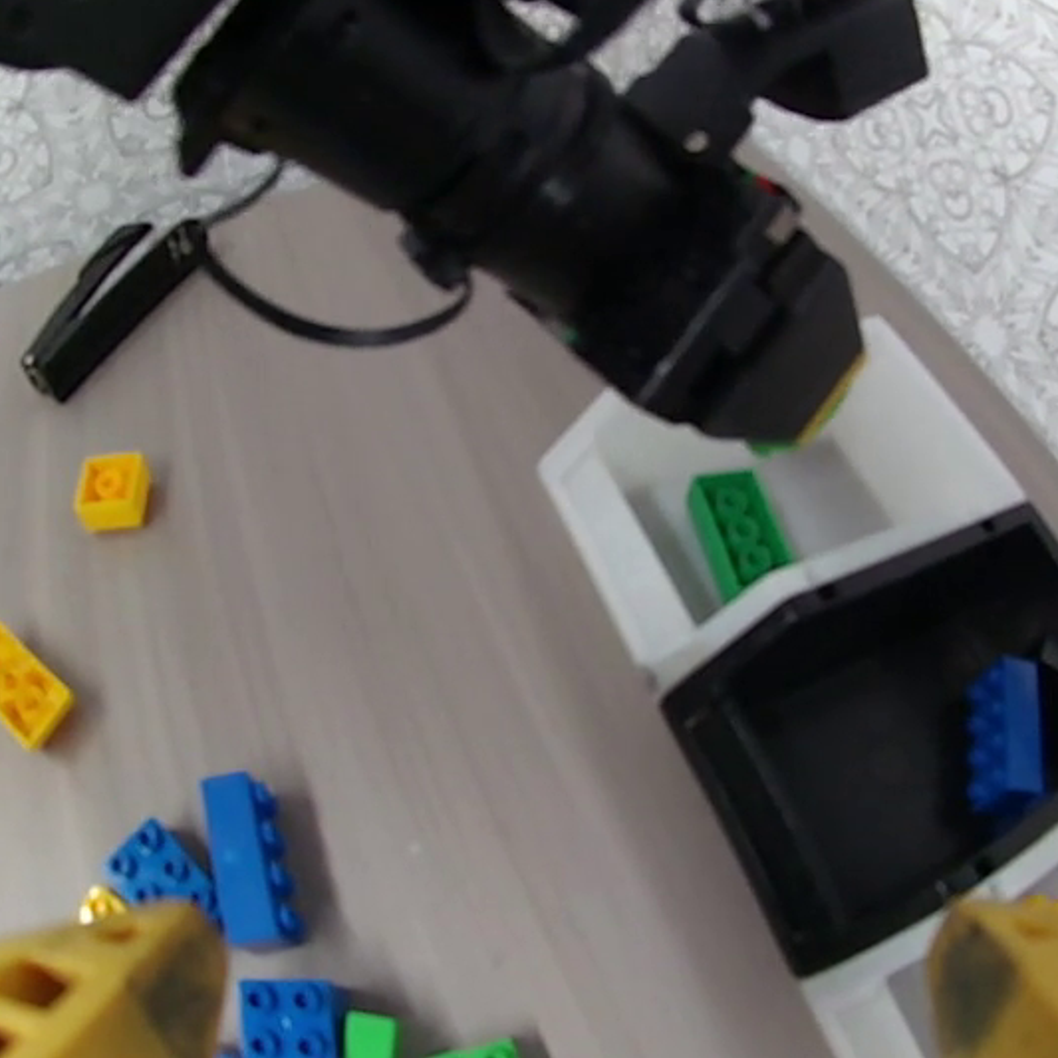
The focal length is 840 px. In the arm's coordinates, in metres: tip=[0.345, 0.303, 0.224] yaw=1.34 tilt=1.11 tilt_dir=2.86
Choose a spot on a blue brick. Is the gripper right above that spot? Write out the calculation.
Blue brick: pixel (243, 828)
Going straight down, the gripper lands at: (536, 1037)
Gap right in the image ≈ -0.108 m
Gap up in the image ≈ 0.064 m
Image right, in the arm's axes = (cos(yaw), sin(yaw)) = (cos(1.34), sin(1.34)) = (0.229, 0.973)
Image up, in the arm's axes = (-sin(yaw), cos(yaw)) = (-0.973, 0.229)
Move = gap right * image right + gap up * image up = -0.108 * (0.229, 0.973) + 0.064 * (-0.973, 0.229) = (-0.087, -0.090) m
Target = tip + move = (0.345, 0.303) + (-0.087, -0.090) = (0.258, 0.213) m
Distance to move = sqrt((-0.087)^2 + (-0.090)^2) = 0.125 m
Lined up (within 0.02 m)? 0.125 >= 0.02, so no
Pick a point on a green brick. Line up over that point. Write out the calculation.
Green brick: pixel (370, 1033)
Going straight down, the gripper lands at: (536, 1037)
Gap right in the image ≈ -0.057 m
Gap up in the image ≈ -0.004 m
Image right, in the arm's axes = (cos(yaw), sin(yaw)) = (cos(1.34), sin(1.34)) = (0.229, 0.973)
Image up, in the arm's axes = (-sin(yaw), cos(yaw)) = (-0.973, 0.229)
Move = gap right * image right + gap up * image up = -0.057 * (0.229, 0.973) + (-0.004) * (-0.973, 0.229) = (-0.009, -0.056) m
Target = tip + move = (0.345, 0.303) + (-0.009, -0.056) = (0.336, 0.247) m
Distance to move = sqrt((-0.009)^2 + (-0.056)^2) = 0.057 m
Already lined up (within 0.02 m)? 0.057 >= 0.02, so no
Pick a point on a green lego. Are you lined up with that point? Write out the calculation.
Green lego: pixel (745, 548)
Going straight down, the gripper lands at: (536, 1037)
Gap right in the image ≈ 0.086 m
Gap up in the image ≈ 0.202 m
Image right, in the arm's axes = (cos(yaw), sin(yaw)) = (cos(1.34), sin(1.34)) = (0.229, 0.973)
Image up, in the arm's axes = (-sin(yaw), cos(yaw)) = (-0.973, 0.229)
Move = gap right * image right + gap up * image up = 0.086 * (0.229, 0.973) + 0.202 * (-0.973, 0.229) = (-0.177, 0.130) m
Target = tip + move = (0.345, 0.303) + (-0.177, 0.130) = (0.168, 0.433) m
Distance to move = sqrt((-0.177)^2 + 0.130^2) = 0.220 m
Lined up (within 0.02 m)? 0.220 >= 0.02, so no
